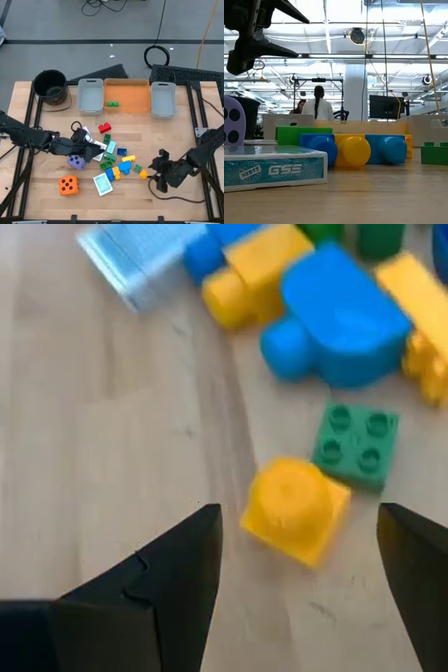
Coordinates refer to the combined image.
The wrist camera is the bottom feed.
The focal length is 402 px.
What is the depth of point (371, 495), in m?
0.178
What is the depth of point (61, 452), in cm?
22.0
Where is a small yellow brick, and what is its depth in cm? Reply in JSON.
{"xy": [294, 510], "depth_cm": 12.5}
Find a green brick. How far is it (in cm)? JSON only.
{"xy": [357, 442], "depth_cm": 16.6}
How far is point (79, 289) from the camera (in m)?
0.264
